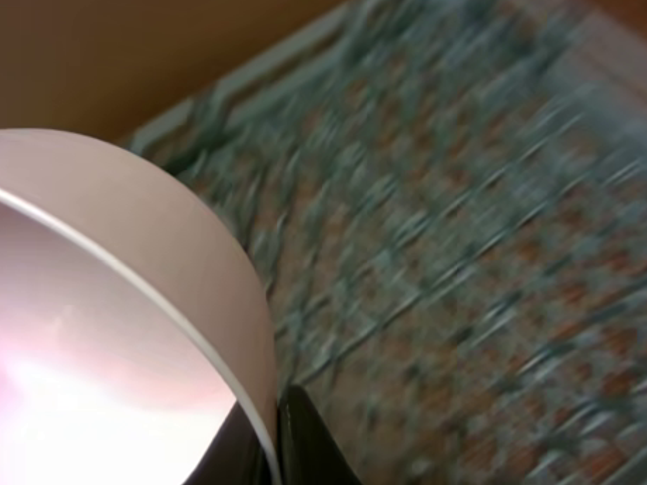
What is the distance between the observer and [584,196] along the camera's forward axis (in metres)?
0.439

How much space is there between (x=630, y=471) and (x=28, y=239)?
1.421ft

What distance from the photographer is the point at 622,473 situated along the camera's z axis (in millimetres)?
368

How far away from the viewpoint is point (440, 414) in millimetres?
396

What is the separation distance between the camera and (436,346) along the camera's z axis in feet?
1.353

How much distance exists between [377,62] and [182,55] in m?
0.205

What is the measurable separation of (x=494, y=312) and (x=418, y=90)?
0.233m

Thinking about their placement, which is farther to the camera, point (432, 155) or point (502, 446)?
point (432, 155)

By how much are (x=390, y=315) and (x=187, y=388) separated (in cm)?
31.4

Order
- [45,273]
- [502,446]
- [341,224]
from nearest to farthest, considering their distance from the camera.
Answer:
1. [45,273]
2. [502,446]
3. [341,224]

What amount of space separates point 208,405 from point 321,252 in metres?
0.321

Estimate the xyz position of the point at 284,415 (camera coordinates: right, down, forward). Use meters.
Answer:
(-0.007, 0.030, 0.078)

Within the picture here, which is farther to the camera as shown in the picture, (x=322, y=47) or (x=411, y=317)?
(x=322, y=47)

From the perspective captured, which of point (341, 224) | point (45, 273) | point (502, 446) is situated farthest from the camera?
point (341, 224)

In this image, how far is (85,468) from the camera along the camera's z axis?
120mm

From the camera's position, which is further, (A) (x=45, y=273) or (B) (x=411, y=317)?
(B) (x=411, y=317)

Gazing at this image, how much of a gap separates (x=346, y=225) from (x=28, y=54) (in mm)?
321

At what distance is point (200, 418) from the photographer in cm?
12.4

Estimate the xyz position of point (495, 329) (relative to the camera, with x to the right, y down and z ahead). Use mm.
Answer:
(148, 76, 414)

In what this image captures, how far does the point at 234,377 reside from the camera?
70 mm

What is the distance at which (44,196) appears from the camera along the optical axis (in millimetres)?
64

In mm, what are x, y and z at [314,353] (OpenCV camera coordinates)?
(-9, 100, 414)

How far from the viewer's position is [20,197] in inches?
2.37
